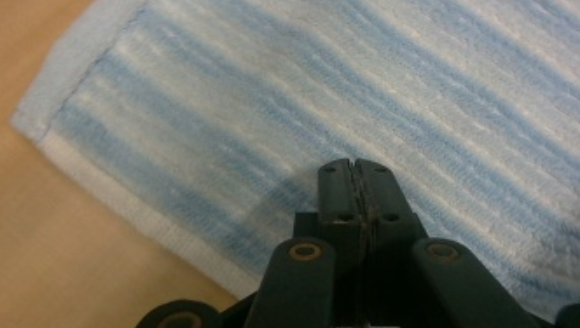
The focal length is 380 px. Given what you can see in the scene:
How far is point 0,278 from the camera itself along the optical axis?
11.5cm

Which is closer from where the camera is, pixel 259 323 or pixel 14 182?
pixel 259 323

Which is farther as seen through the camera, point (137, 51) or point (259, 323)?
point (137, 51)

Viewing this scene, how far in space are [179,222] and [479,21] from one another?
11.1cm

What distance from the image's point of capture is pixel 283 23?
0.395ft

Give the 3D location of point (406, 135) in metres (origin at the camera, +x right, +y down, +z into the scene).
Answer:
(0.035, -0.009, 0.113)

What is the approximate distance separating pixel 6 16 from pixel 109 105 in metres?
0.044

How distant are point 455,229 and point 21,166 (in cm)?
13.1

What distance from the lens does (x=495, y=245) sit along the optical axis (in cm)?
10.8

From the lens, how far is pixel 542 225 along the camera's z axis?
0.108 metres

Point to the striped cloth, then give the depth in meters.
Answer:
(488, 75), 0.114 meters

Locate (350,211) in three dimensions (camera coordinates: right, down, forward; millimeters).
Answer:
(13, 10, 80)

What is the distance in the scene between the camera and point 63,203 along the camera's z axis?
11.7 centimetres

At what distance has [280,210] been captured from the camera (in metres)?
0.113

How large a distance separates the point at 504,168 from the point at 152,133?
0.106m

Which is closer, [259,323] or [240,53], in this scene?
[259,323]

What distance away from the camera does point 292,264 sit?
0.069 meters

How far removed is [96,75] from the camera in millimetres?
120
